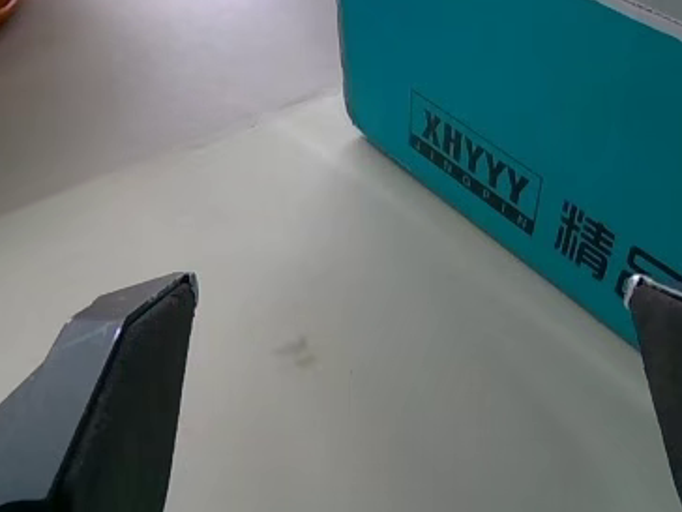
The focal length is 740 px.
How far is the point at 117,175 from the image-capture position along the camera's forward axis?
0.29 metres

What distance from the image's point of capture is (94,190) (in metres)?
0.28

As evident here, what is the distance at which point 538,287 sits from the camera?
8.77 inches

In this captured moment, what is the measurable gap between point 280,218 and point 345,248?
0.095ft

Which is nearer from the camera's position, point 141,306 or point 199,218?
point 141,306

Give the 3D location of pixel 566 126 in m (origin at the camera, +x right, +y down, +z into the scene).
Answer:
(0.055, -0.032, 0.181)

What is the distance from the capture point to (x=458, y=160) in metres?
0.23

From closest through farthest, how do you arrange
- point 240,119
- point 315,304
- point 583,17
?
1. point 583,17
2. point 315,304
3. point 240,119

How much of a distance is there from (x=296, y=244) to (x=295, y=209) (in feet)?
0.06

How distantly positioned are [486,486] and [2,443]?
140 millimetres

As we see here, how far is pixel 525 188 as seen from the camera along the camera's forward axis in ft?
0.68

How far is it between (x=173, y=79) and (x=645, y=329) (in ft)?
0.89

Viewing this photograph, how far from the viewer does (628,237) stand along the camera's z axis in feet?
0.60

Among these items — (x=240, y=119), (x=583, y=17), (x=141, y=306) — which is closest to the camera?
(x=141, y=306)

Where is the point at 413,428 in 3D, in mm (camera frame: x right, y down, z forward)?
(19, 46, 196)

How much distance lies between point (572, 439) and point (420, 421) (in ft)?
0.13

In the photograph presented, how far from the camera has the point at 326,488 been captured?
0.607 feet

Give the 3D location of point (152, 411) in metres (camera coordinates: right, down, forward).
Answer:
(-0.022, 0.018, 0.085)

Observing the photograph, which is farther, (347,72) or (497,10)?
(347,72)

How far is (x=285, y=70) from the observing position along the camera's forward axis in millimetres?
324

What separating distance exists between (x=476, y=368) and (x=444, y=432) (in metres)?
0.02

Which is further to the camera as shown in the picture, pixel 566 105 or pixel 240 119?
pixel 240 119

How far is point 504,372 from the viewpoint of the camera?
0.676 feet
